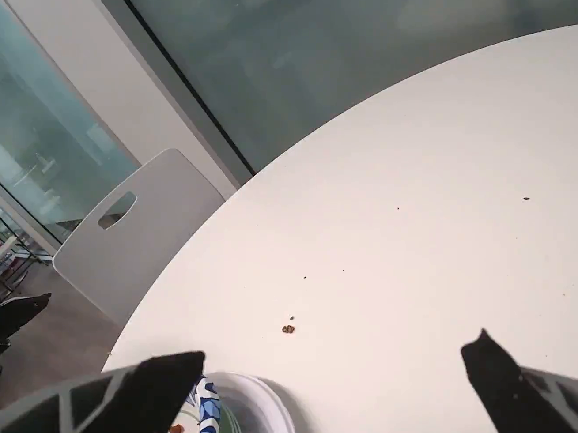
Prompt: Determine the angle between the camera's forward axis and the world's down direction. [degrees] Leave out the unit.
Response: 65

